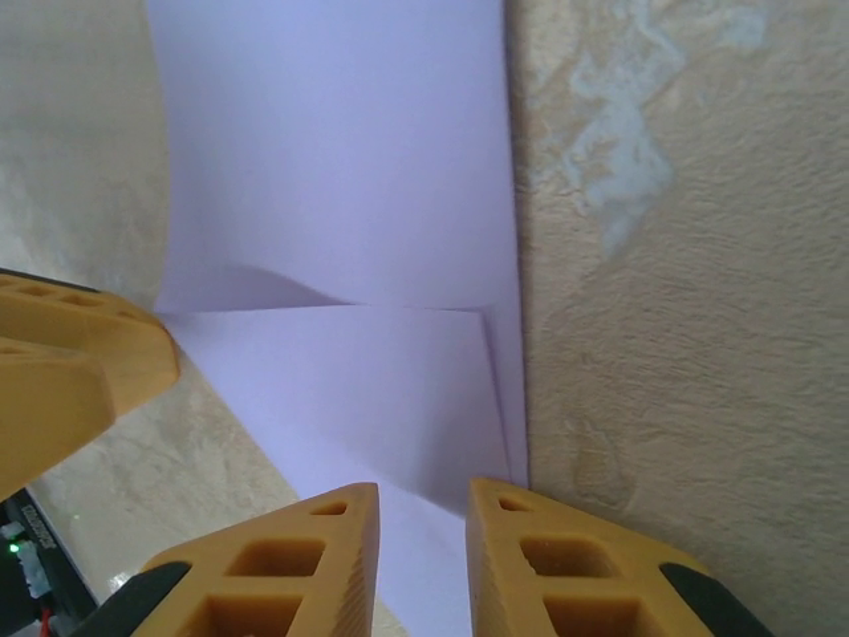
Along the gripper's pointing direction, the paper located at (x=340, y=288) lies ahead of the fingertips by 2.8 centimeters.
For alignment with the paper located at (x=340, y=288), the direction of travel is left.
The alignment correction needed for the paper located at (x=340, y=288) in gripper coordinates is 1.7 centimeters left and 3.0 centimeters up.
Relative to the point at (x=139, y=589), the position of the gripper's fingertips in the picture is higher.
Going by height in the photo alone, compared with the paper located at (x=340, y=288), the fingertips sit lower.
